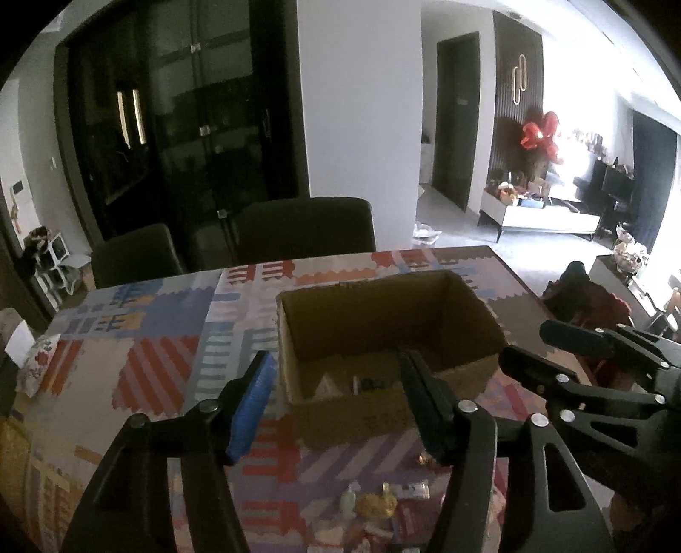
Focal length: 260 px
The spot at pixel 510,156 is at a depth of 189 cm.
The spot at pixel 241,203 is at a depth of 137 cm.
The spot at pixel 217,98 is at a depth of 96 cm.
